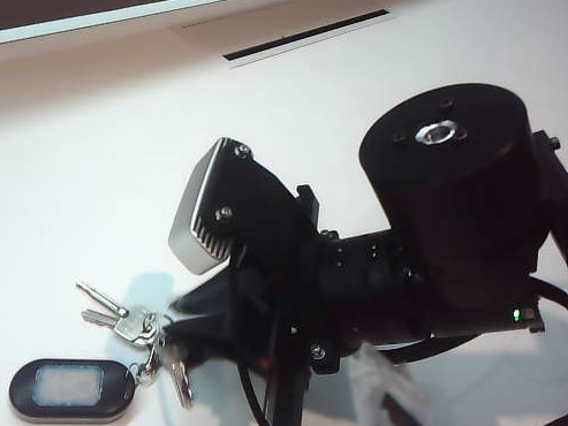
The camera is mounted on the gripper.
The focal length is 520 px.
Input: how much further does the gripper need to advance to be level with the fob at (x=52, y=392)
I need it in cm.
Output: 13.6 cm
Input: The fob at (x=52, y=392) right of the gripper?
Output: no
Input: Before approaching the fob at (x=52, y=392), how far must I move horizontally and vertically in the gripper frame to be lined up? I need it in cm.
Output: 7.9 cm to the left, 16.0 cm down
